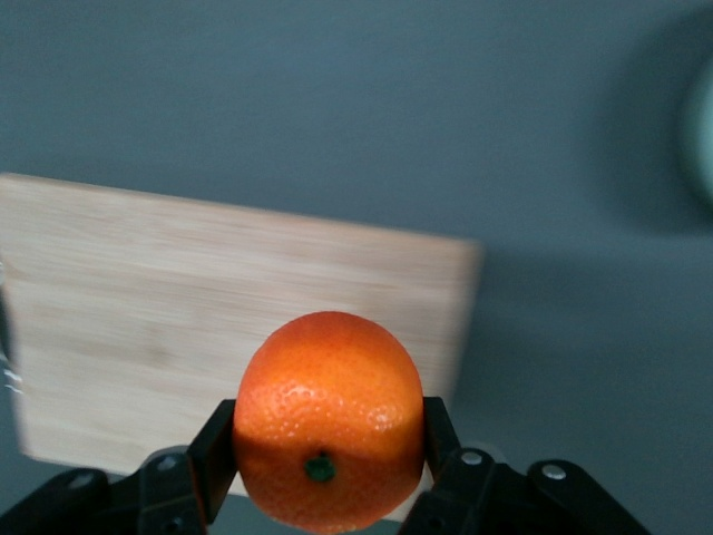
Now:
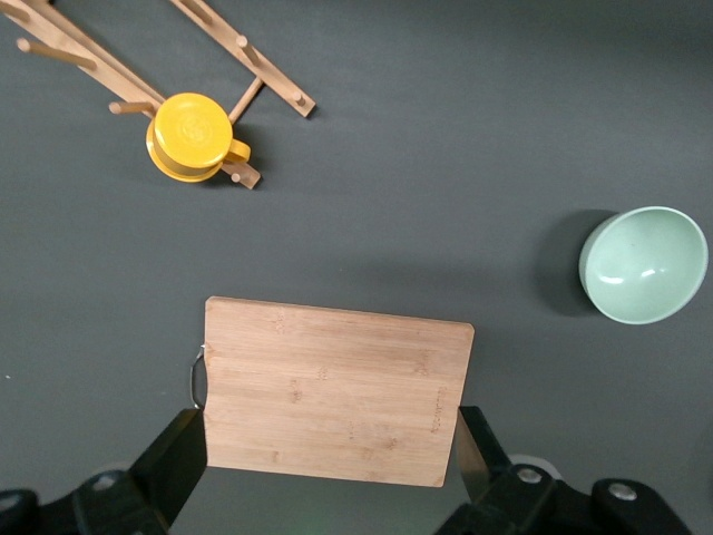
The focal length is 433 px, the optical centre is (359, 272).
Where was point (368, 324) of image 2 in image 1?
[269, 234]
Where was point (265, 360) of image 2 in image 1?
[99, 290]
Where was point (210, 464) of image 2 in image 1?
[35, 454]
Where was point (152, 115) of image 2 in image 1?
out of view
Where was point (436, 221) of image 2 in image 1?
[401, 28]
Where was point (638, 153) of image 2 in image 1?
out of view
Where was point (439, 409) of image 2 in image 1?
hidden
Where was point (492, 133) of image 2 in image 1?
out of view
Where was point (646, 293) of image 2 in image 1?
out of view
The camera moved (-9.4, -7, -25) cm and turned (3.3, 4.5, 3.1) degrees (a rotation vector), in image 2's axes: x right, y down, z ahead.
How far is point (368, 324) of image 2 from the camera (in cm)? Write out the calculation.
Match in image 1: (269, 234)
Lens distortion: small
Corrected for the turn = (269, 234) rotated by (-3.3, -4.5, -3.1) degrees = (232, 264)
Shift in x = 232 − 368 = -136 px
Pixels from centre = 232 − 359 = -127 px
Depth = (focal length × move right − pixels from centre × move ahead) / shift = (433 × (-9.4) − (-127) × (-25)) / (-136) = (-4070.2 − 3175) / (-136) = -7245.2 / (-136) = 53.3 cm
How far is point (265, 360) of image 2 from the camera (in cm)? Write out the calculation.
Match in image 1: (99, 290)
Lens distortion: small
Corrected for the turn = (99, 290) rotated by (-3.3, -4.5, -3.1) degrees = (51, 333)
Shift in x = 51 − 265 = -214 px
Pixels from centre = 51 − 359 = -308 px
Depth = (focal length × move right − pixels from centre × move ahead) / shift = (433 × (-9.4) − (-308) × (-25)) / (-214) = (-4070.2 − 7700) / (-214) = -11770.2 / (-214) = 55.0 cm
